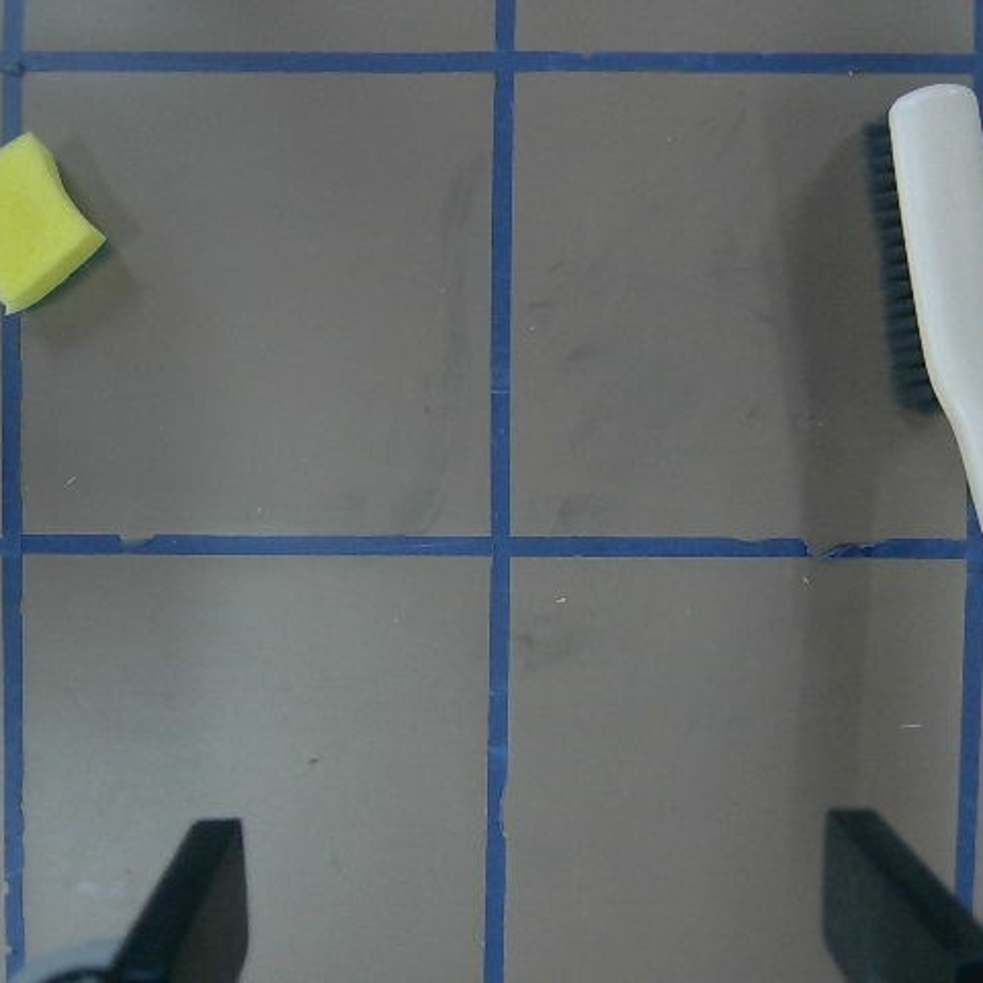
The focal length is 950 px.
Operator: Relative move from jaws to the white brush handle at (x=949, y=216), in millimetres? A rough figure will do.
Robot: right 203, up 155 and forward 270
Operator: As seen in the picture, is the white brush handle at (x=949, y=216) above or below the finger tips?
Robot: above
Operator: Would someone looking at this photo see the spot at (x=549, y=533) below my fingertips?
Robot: no
